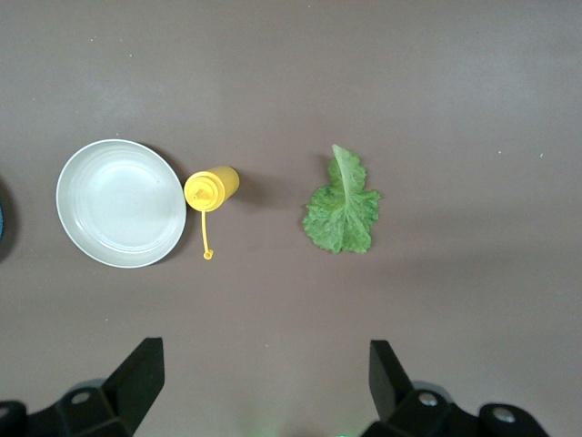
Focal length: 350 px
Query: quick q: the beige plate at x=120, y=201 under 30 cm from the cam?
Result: no
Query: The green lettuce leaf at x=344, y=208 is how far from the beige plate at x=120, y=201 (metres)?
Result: about 0.348 m
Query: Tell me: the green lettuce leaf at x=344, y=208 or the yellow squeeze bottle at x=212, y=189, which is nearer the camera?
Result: the yellow squeeze bottle
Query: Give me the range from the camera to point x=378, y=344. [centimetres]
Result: about 14.1 cm
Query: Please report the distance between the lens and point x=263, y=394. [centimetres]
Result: about 63.0 cm
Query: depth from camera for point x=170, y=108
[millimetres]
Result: about 523 mm
